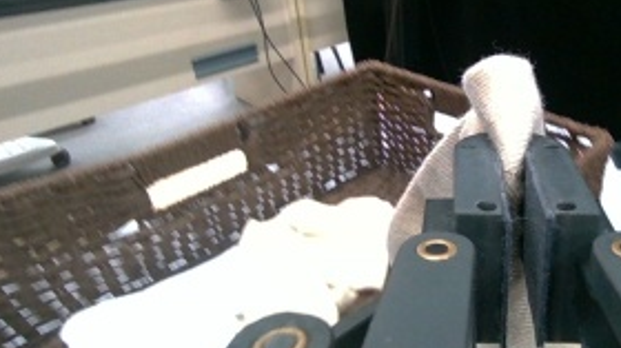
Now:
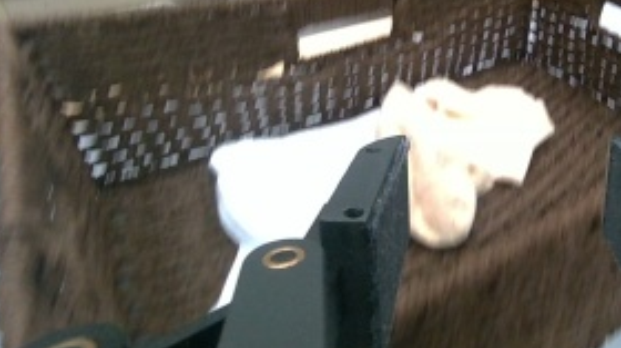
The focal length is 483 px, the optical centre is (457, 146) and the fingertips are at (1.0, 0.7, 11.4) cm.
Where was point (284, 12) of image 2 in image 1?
[131, 173]
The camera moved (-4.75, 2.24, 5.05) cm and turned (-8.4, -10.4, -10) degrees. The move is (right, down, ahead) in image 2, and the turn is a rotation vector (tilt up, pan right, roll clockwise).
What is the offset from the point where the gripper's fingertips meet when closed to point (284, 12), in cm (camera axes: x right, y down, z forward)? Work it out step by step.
In image 1: (131, 173)
Lens distortion: small
Without the rotation = (131, 173) rotated by (8.4, 10.4, 10) degrees = (249, 58)
Parallax in y = 58 - 12 = 46 px
Pixels from centre = 58 - 146 = -88 px
Depth = (focal length * move down - pixels from centre * move ahead) / parallax = (483 * 2.24 - (-88) * 5.05) / 46 = (1081.92 - (-444.4)) / 46 = 1526.32 / 46 = 33.2 cm
Right of the camera: about -12.0 cm
Down from the camera: about -9.4 cm
From the fingertips = (right, down, depth) - fingertips = (-12.0, -9.4, 33.2) - (1.0, 0.7, 11.4) = (-13.0, -10.1, 21.8) cm
Between the fingers? no
